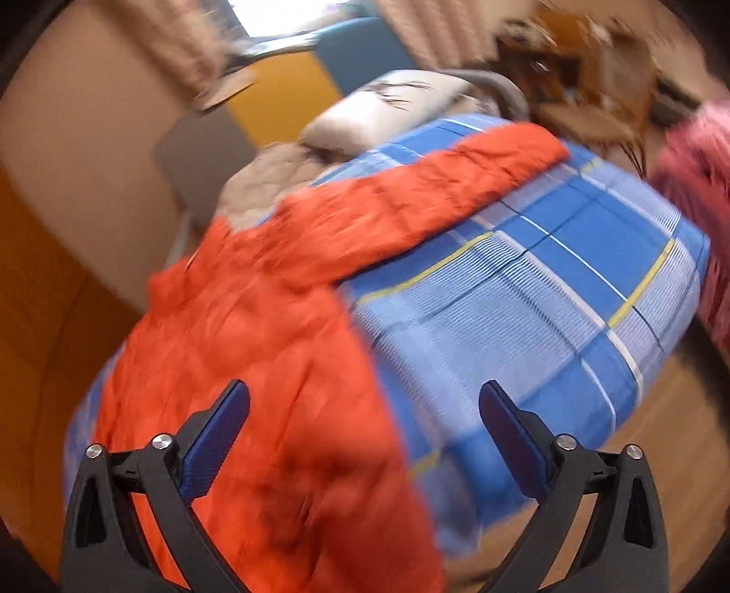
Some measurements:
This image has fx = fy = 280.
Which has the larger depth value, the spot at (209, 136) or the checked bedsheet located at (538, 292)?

It would be the spot at (209, 136).

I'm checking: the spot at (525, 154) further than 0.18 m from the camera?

yep

